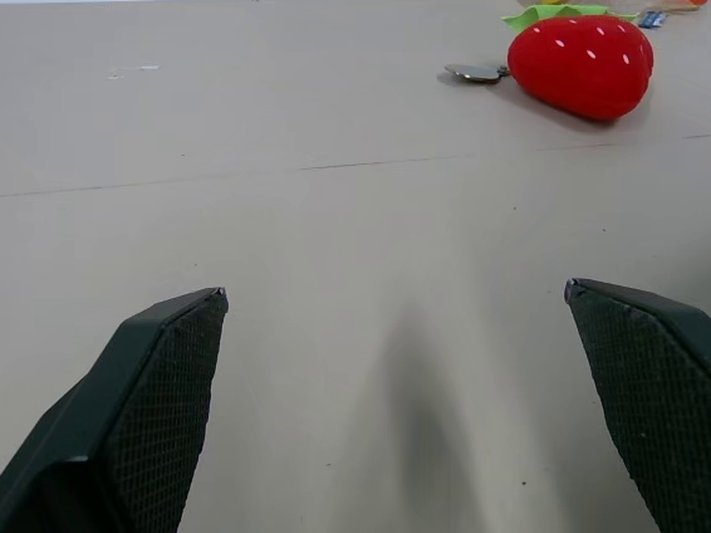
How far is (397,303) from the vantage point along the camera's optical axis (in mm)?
176

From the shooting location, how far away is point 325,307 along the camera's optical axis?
0.172 meters

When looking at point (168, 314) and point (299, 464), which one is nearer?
point (168, 314)

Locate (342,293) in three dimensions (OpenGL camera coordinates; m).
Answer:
(-0.005, -0.010, -0.177)

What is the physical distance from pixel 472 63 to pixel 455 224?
0.214 meters

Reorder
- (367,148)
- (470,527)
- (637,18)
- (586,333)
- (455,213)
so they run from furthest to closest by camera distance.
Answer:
1. (637,18)
2. (367,148)
3. (455,213)
4. (470,527)
5. (586,333)

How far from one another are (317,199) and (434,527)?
145mm

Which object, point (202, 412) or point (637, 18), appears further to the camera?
point (637, 18)

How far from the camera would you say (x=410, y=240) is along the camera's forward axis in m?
0.203

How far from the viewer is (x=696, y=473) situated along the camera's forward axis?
63 mm

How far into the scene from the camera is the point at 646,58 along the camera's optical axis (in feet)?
0.940

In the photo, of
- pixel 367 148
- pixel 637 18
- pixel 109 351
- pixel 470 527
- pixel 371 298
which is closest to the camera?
pixel 109 351

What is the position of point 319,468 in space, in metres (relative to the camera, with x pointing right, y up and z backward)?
(-0.009, -0.052, -0.126)

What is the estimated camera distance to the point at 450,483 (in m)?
0.126

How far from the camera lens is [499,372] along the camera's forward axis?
153mm

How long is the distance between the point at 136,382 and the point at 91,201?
182 millimetres

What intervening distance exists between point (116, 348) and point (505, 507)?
0.101 meters

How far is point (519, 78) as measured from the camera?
12.45 inches

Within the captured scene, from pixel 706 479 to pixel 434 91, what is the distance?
0.304m

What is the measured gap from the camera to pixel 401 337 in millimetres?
164

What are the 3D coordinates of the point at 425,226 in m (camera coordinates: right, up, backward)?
(0.030, 0.017, -0.210)

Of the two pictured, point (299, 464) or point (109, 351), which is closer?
point (109, 351)

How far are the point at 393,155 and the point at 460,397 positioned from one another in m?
0.149
